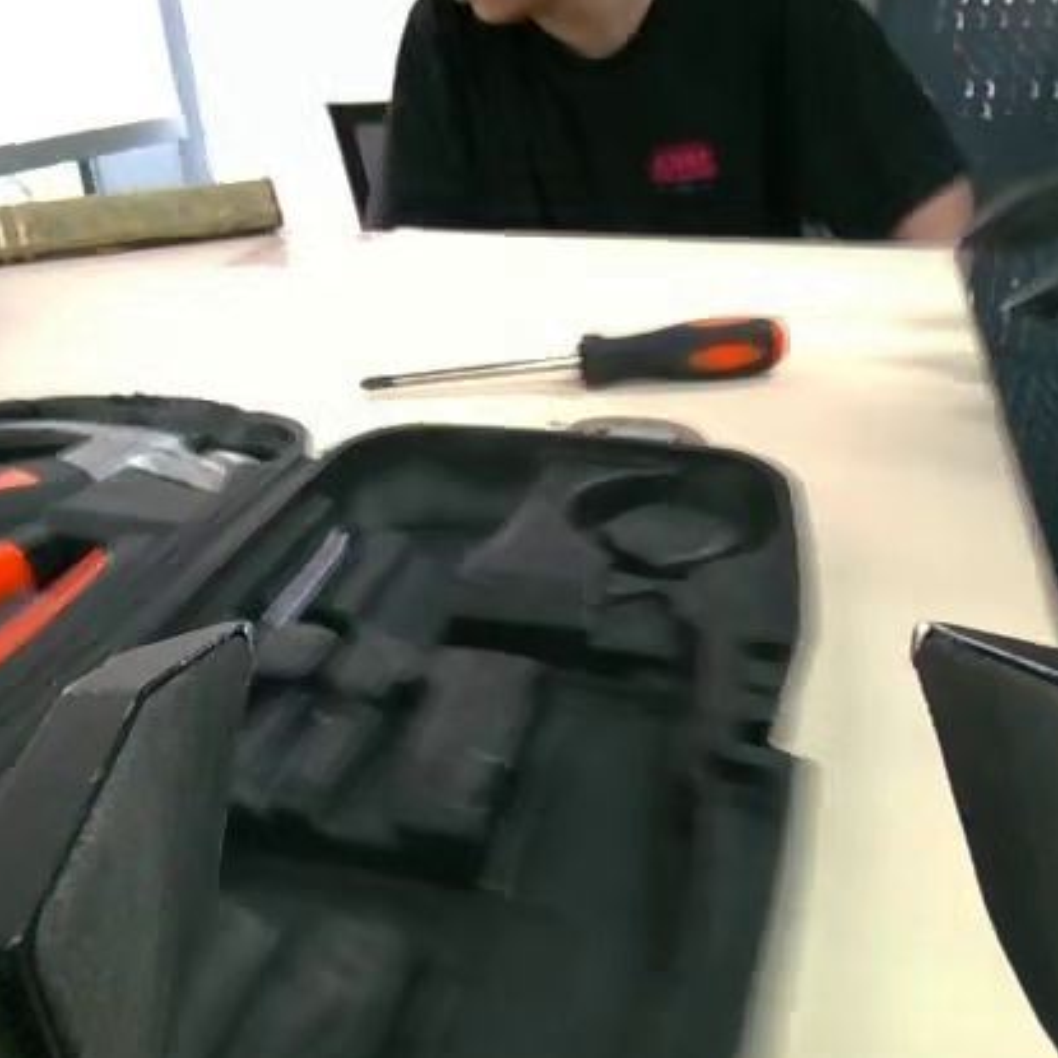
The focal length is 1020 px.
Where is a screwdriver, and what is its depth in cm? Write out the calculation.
Location: (699, 350)
Opposite edges: (380, 375), (787, 344)
Size in pixels = sqrt((787 - 380)**2 + (375 - 344)**2) = 408 px
True size ~ 17.5 cm
Distance from the camera = focal length * true size / size in pixels = 1020 * 17.5 / 408 = 43.8 cm
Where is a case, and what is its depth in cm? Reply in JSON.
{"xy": [360, 903], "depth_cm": 17.8}
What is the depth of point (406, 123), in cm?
88.0
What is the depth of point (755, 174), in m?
0.833
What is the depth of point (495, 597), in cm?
24.3
